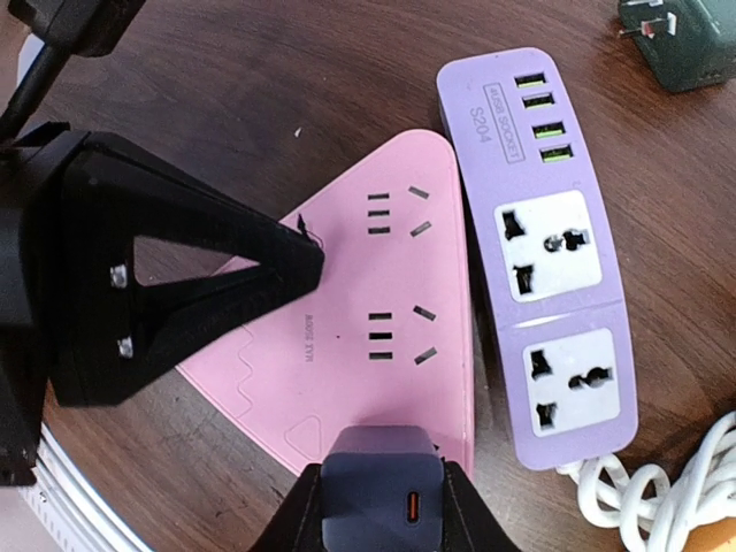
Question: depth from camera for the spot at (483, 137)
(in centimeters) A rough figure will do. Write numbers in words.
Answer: Thirteen centimetres

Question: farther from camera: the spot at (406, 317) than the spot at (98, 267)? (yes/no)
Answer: Yes

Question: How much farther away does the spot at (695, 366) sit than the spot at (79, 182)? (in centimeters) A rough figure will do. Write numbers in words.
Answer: Seven centimetres

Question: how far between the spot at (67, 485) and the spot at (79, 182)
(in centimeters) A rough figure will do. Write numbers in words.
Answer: Thirty-two centimetres

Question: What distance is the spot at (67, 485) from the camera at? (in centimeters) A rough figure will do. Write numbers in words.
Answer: Twenty-two centimetres

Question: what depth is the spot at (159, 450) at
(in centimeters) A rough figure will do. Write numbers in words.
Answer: Nineteen centimetres

